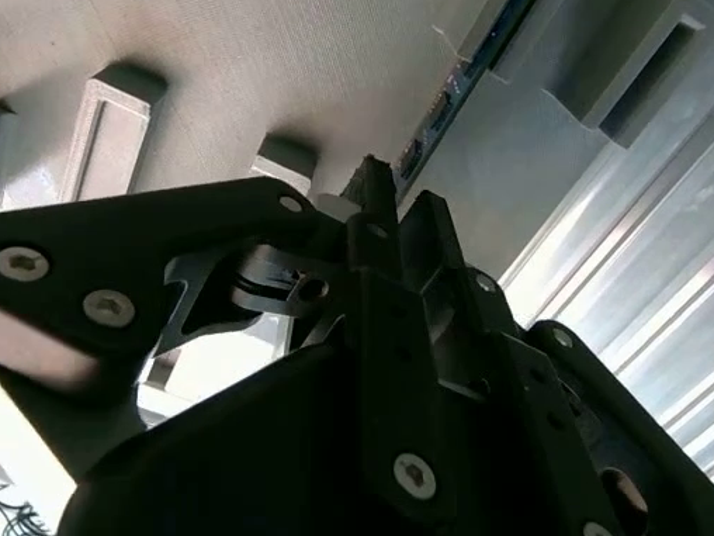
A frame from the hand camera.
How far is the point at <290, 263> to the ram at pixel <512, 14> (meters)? 0.07 m
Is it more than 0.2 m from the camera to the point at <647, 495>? No
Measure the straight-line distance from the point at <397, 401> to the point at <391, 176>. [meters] 0.08 m
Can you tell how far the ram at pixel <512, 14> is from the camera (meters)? 0.12 m
